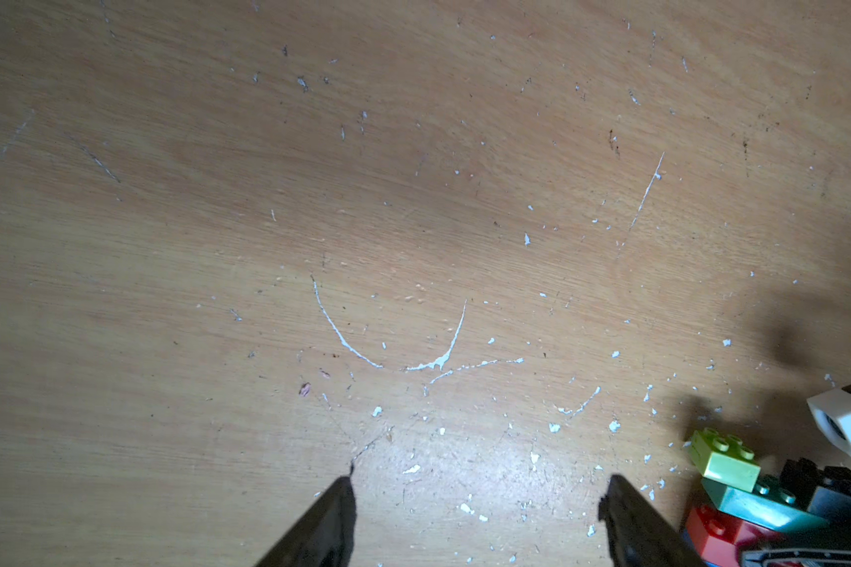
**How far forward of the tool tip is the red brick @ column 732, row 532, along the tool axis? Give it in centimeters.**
8.7

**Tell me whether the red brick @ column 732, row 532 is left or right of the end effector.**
right

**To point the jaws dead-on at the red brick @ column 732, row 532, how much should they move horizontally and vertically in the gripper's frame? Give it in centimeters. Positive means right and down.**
19.3, 16.7

